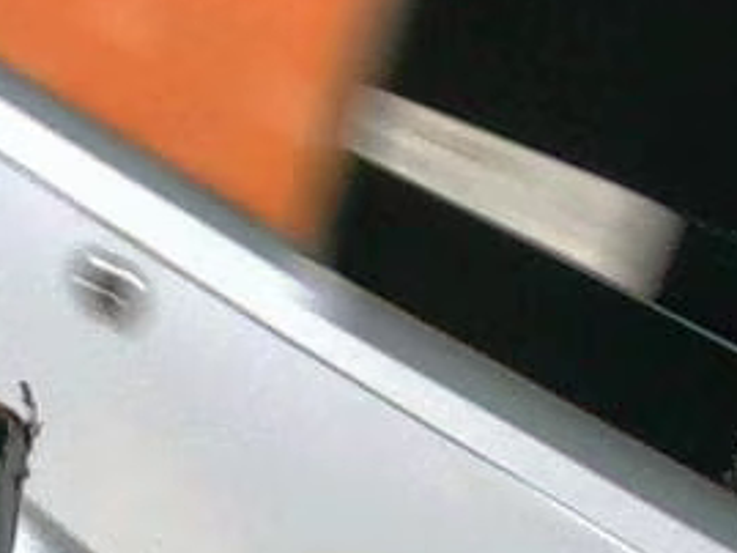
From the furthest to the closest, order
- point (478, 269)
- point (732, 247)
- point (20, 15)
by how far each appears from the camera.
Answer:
point (20, 15) > point (478, 269) > point (732, 247)

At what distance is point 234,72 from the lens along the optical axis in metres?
0.284

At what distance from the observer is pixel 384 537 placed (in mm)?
302

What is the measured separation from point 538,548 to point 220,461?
0.102m

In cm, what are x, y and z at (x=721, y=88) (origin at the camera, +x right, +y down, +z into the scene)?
(6.5, -3.4, 21.8)

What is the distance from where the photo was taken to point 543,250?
247 mm

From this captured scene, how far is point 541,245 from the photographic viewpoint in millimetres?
247

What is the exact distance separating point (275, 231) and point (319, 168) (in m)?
0.029

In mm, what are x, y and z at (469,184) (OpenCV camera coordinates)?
(22, -20, 252)

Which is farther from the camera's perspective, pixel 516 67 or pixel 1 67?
pixel 1 67

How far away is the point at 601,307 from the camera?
242mm

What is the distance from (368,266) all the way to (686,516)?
9.3 centimetres

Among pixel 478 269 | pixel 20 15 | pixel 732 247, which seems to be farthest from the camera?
pixel 20 15

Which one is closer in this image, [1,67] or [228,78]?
[228,78]

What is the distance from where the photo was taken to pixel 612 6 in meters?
0.226

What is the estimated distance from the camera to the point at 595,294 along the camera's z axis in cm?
24.3

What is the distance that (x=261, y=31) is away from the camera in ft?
0.905

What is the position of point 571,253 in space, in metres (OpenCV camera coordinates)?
(0.042, -0.005, 0.243)

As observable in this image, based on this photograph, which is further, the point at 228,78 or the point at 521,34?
the point at 228,78

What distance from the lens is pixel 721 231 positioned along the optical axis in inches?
8.83

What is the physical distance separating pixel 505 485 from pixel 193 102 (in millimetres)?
126

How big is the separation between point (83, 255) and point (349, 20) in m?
0.124
